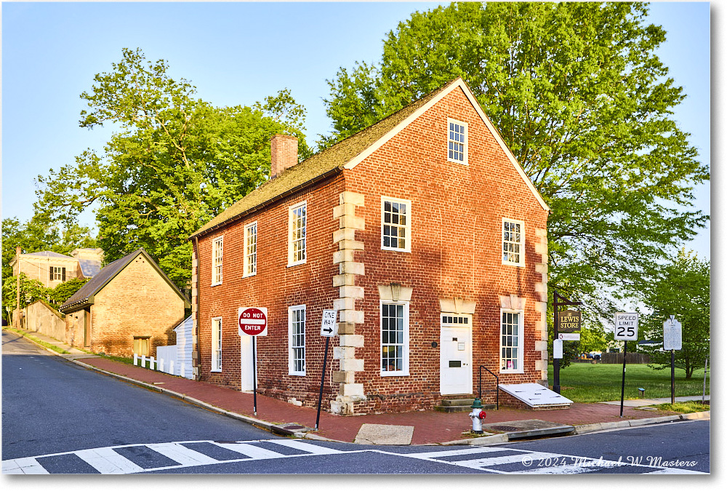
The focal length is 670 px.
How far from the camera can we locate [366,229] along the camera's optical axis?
18.1 metres

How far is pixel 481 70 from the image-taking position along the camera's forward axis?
29.4 m

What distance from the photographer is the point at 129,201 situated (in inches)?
1475

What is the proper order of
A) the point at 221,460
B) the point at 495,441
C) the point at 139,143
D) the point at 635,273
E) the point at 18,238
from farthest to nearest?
1. the point at 18,238
2. the point at 139,143
3. the point at 635,273
4. the point at 495,441
5. the point at 221,460

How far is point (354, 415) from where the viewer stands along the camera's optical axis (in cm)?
1702

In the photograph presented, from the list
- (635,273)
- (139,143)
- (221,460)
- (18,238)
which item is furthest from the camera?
(18,238)

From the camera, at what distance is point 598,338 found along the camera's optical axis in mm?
37906

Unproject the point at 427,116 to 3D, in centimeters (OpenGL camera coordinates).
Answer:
(191, 384, -1975)

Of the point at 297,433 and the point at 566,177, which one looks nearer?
the point at 297,433

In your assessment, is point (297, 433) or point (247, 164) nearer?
point (297, 433)

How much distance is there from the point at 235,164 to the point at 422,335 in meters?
22.6

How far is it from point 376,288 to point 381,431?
462 centimetres

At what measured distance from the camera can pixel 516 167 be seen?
2195 cm

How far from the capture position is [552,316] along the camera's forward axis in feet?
95.2

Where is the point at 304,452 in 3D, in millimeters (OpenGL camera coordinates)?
(-1039, -3677, -11812)

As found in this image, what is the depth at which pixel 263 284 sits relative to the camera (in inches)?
873

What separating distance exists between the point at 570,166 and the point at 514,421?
16.0 meters

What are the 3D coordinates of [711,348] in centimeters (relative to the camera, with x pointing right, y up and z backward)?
(652, -193, -1247)

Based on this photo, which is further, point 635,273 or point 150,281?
point 150,281

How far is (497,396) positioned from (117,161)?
87.6ft

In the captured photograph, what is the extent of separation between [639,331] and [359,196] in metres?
16.4

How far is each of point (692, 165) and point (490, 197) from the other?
12.2 meters

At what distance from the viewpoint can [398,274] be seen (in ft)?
61.2
